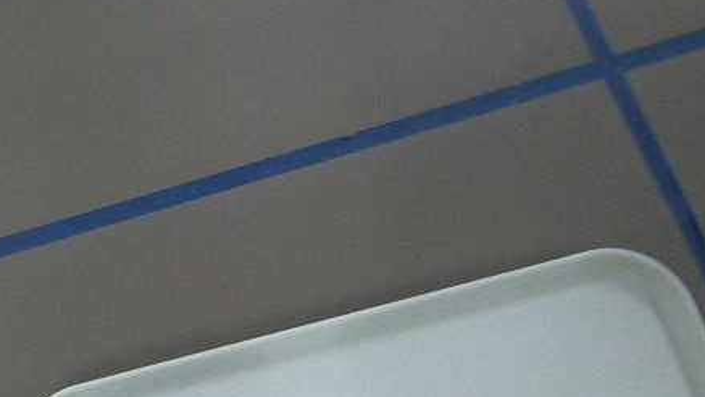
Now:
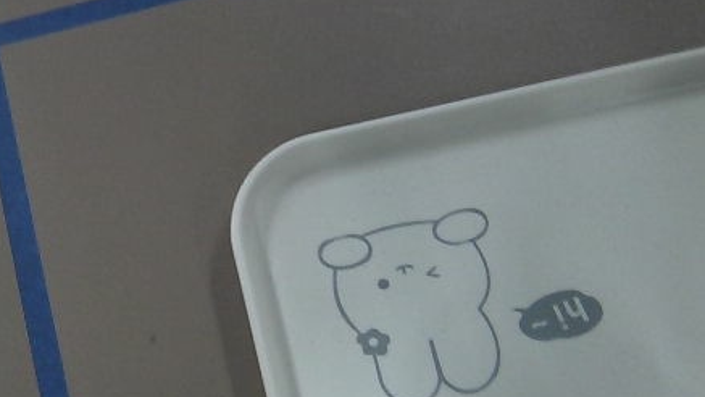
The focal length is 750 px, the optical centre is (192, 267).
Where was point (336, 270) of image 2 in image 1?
out of view
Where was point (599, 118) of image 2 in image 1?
[309, 357]
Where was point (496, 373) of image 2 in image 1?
out of view
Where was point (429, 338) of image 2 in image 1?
out of view
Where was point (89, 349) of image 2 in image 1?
out of view
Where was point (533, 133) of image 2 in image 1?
[258, 371]
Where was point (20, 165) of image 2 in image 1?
out of view
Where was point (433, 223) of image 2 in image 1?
out of view
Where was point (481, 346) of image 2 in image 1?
out of view
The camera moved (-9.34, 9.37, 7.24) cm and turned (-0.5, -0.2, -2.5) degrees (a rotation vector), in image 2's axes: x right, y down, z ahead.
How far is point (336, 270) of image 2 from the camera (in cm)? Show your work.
In image 1: out of view, so can't triangulate
Estimated depth ≈ 26.3 cm
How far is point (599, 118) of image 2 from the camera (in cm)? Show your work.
In image 1: (309, 357)
Lens distortion: small
With the camera's turn undone = (309, 357) rotated by (0.5, 0.2, 2.5) degrees = (308, 355)
Disparity in x = 308 - 599 = -291 px
Pixels from centre = 308 - 192 = 116 px
Depth = (focal length · move right - pixels from centre · move ahead) / disparity = (750 · (-9.34) - 116 · 7.24) / (-291) = (-7005 - 839.84) / (-291) = -7844.84 / (-291) = 27.0 cm
